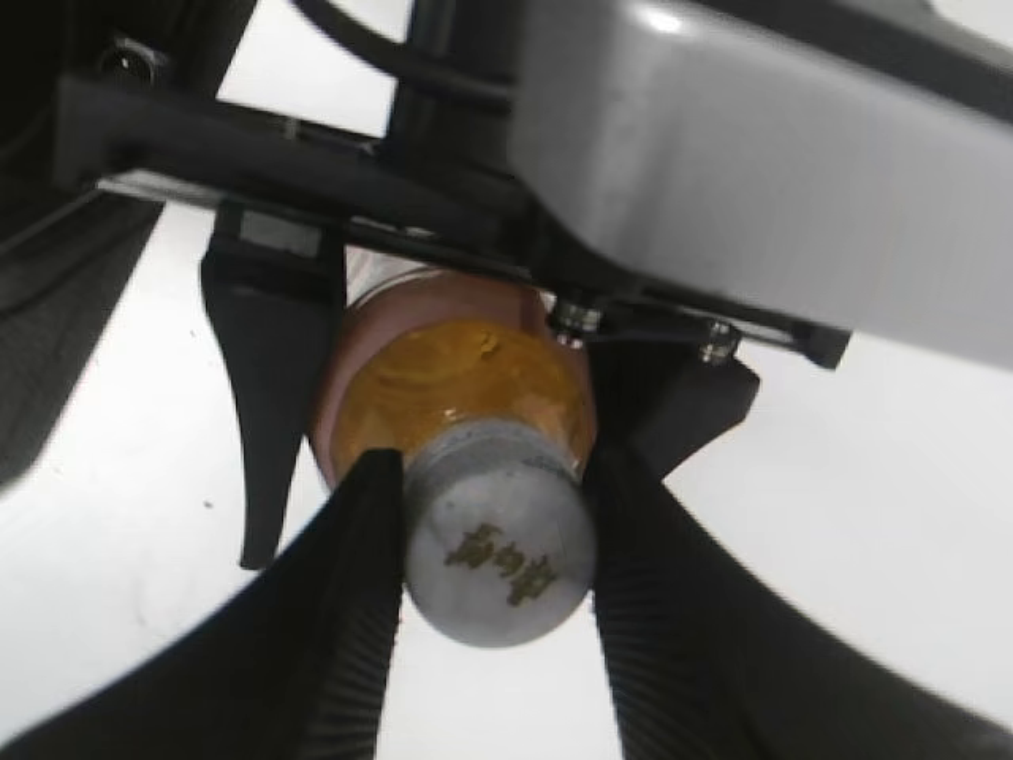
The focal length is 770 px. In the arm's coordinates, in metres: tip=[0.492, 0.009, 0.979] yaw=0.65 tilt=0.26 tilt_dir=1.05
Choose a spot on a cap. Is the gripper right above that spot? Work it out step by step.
Cap: at (499, 547)
Spot straight below the gripper: (502, 514)
Error right in the picture ~ -0.005 m
Error up in the picture ~ 0.004 m
Picture right, in the arm's axes = (cos(yaw), sin(yaw)) = (cos(0.65), sin(0.65)) = (0.796, 0.605)
Picture up, in the arm's axes = (-sin(yaw), cos(yaw)) = (-0.605, 0.796)
Move = error right * picture right + error up * picture up = -0.005 * (0.796, 0.605) + 0.004 * (-0.605, 0.796) = (-0.006, 0.000) m
Target = tip + move = (0.492, 0.009) + (-0.006, 0.000) = (0.486, 0.009) m
Distance to move = sqrt((-0.006)**2 + 0.000**2) = 0.006 m
Lined up (within 0.02 m)? 0.006 < 0.02, so yes
